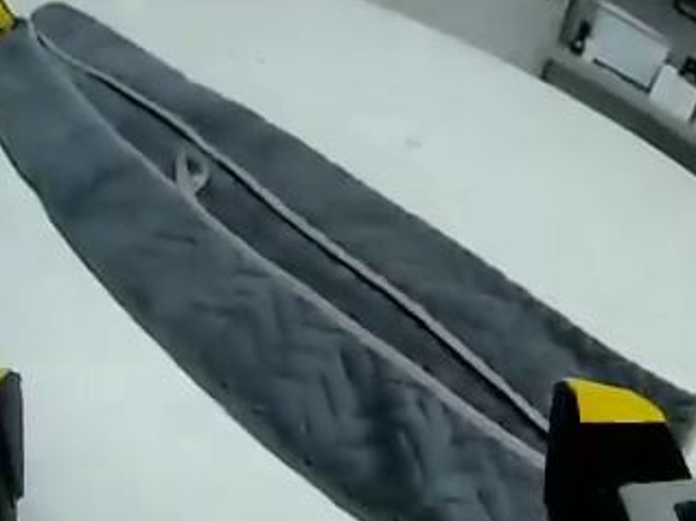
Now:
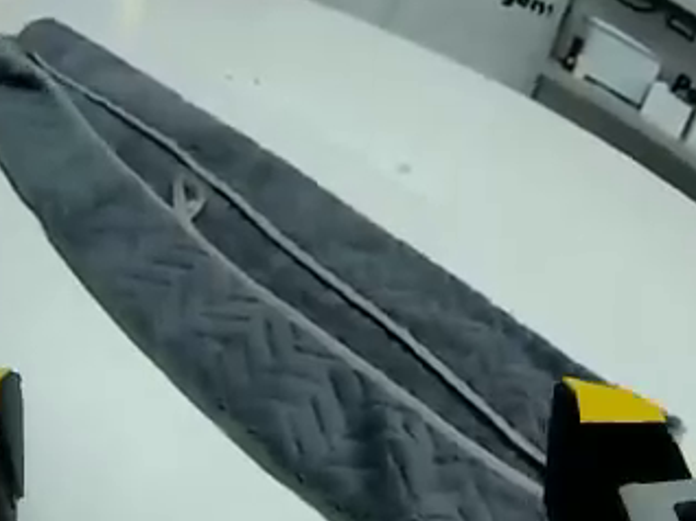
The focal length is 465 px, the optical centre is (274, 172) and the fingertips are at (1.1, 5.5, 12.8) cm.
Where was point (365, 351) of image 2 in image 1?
[376, 327]
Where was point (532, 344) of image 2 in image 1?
[551, 321]
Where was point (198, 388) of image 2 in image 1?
[201, 366]
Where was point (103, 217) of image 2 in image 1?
[103, 193]
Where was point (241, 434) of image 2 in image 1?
[246, 414]
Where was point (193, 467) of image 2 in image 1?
[195, 449]
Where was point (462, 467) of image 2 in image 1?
[480, 447]
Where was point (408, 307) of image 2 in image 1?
[421, 282]
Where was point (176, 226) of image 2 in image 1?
[178, 201]
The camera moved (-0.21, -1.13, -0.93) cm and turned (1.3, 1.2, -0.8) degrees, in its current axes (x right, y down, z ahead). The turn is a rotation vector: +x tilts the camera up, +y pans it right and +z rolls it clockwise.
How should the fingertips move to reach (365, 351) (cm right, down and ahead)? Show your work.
Same point in image 1: (376, 327)
Lens distortion: too large to triangulate
Depth ≈ 24.0 cm
Right of the camera ≈ 5.0 cm
Down from the camera ≈ 9.9 cm
From the fingertips = (right, down, depth) - fingertips = (5.0, 9.9, 24.0) - (1.1, 5.5, 12.8) = (3.9, 4.4, 11.2) cm
Between the fingers? no
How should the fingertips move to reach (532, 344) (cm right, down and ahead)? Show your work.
Same point in image 1: (551, 321)
Lens distortion: too large to triangulate
Depth ≈ 25.6 cm
Right of the camera ≈ 17.0 cm
Down from the camera ≈ 11.3 cm
From the fingertips = (right, down, depth) - fingertips = (17.0, 11.3, 25.6) - (1.1, 5.5, 12.8) = (15.9, 5.8, 12.8) cm
Between the fingers? no
